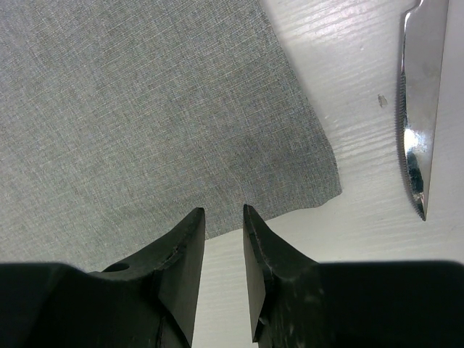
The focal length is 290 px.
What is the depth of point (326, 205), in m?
0.180
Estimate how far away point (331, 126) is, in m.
0.163
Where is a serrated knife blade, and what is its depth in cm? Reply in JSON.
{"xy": [417, 109], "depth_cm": 14.9}
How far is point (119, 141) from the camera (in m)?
0.194
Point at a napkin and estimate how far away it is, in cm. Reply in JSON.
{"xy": [145, 109], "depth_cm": 18.2}
